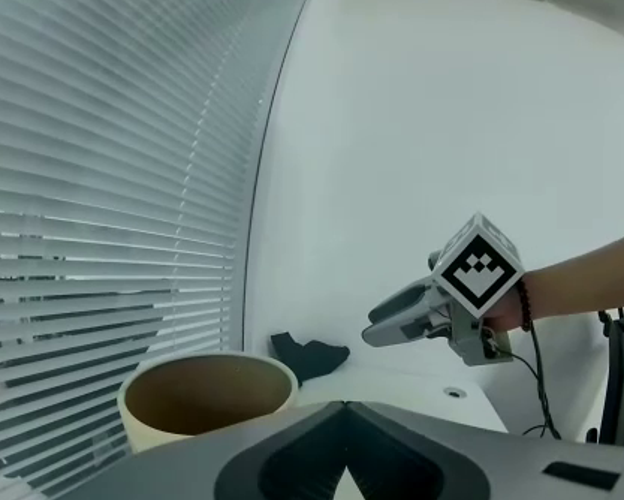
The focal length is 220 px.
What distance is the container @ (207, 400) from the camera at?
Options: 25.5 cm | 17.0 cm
25.5 cm
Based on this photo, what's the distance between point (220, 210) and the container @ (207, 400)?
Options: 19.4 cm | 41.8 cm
41.8 cm
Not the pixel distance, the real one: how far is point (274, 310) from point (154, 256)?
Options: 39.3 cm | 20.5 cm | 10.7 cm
39.3 cm
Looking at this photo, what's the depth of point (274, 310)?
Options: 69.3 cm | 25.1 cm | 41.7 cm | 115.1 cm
69.3 cm
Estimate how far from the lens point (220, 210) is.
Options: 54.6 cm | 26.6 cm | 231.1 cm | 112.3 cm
54.6 cm
